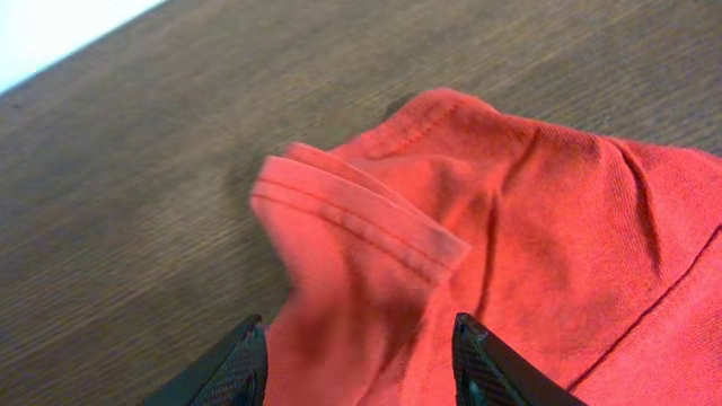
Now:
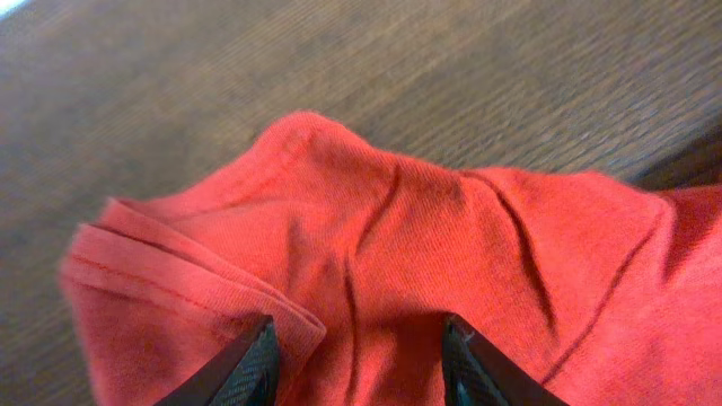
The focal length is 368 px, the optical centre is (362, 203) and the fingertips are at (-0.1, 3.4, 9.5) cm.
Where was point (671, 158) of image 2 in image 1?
out of view
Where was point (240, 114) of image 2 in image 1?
[379, 86]
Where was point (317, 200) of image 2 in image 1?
[460, 155]
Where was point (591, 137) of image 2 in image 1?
[691, 123]
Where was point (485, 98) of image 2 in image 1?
[596, 87]
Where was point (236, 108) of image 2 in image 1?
[375, 81]
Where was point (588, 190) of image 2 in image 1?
[693, 160]
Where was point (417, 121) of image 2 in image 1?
[535, 102]
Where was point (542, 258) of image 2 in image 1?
[655, 208]
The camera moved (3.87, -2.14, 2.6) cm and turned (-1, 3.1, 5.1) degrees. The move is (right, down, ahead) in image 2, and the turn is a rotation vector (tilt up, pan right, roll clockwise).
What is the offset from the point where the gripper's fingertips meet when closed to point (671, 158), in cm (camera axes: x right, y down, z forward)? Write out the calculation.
In image 1: out of view, so can't triangulate
Depth ≈ 10.7 cm
Right of the camera = (x - centre x) * depth / focal length = (671 - 362) * 10.7 / 368 = 9.0 cm
Down from the camera = (y - centre y) * depth / focal length = (158 - 203) * 10.7 / 368 = -1.3 cm
Offset = (right, down, depth) - fingertips = (9.0, -1.3, 10.7) - (-0.1, 3.4, 9.5) = (9.1, -4.7, 1.2) cm
Is that point where the fingertips would close? no
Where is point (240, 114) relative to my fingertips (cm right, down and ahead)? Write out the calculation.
In image 1: (379, 86)
Lens distortion: small
With the camera's turn undone = (379, 86) rotated by (1, -3.1, -5.1) degrees = (348, 79)
Disparity in x = 348 - 240 = 108 px
Pixels from centre = 348 - 362 = -14 px
Depth = (focal length * move right - pixels from centre * move ahead) / disparity = (368 * 3.87 - (-14) * 2.6) / 108 = (1424.16 - (-36.4)) / 108 = 1460.56 / 108 = 13.5 cm
Right of the camera = (x - centre x) * depth / focal length = (240 - 362) * 13.5 / 368 = -4.5 cm
Down from the camera = (y - centre y) * depth / focal length = (114 - 203) * 13.5 / 368 = -3.3 cm
Offset = (right, down, depth) - fingertips = (-4.5, -3.3, 13.5) - (-0.1, 3.4, 9.5) = (-4.4, -6.7, 4.0) cm
Is that point where the fingertips would close? no
